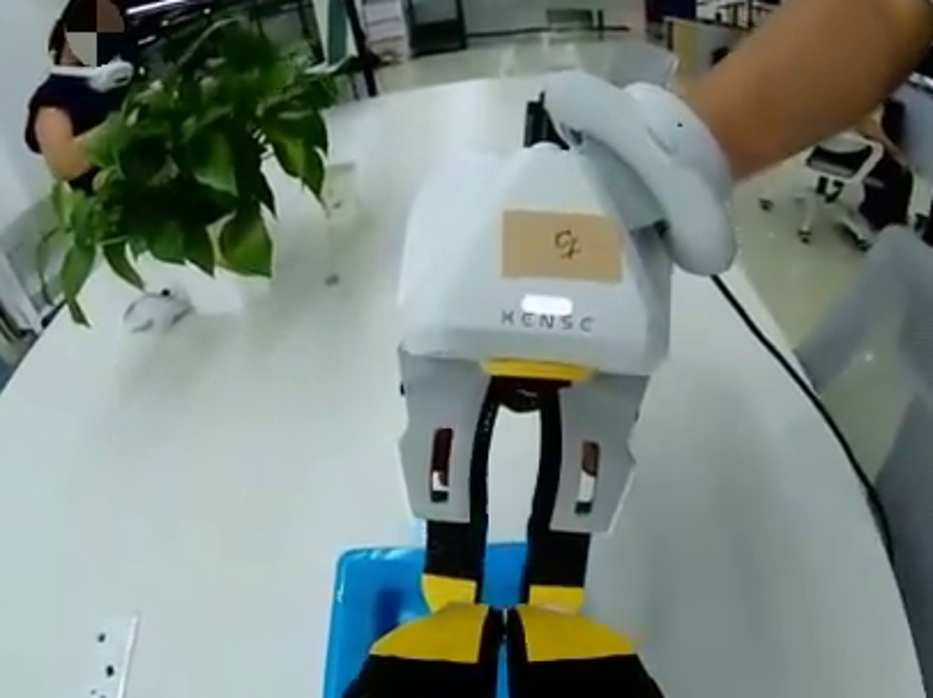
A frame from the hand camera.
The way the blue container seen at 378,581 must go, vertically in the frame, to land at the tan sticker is up.
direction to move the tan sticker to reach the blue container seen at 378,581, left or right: left
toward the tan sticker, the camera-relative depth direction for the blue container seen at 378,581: closer
